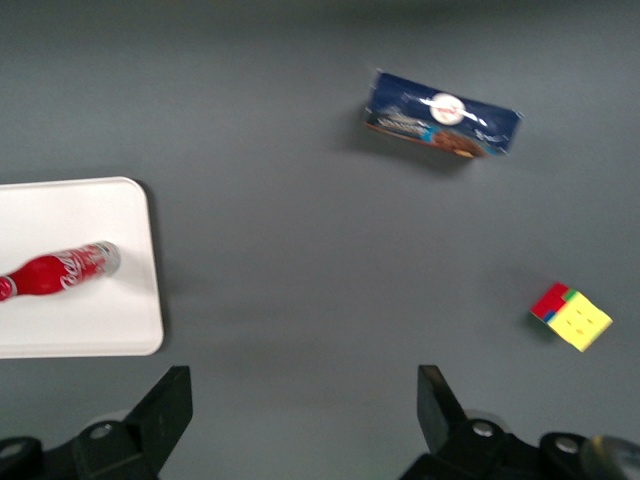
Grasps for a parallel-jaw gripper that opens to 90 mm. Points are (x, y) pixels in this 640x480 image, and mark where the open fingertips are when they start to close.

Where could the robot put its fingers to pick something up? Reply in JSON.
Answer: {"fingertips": [[552, 336], [582, 292]]}

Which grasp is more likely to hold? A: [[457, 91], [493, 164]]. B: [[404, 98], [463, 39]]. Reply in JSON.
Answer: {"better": "A", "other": "finger_hits_object"}

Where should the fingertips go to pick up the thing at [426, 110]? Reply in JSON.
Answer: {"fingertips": [[412, 143], [447, 78]]}

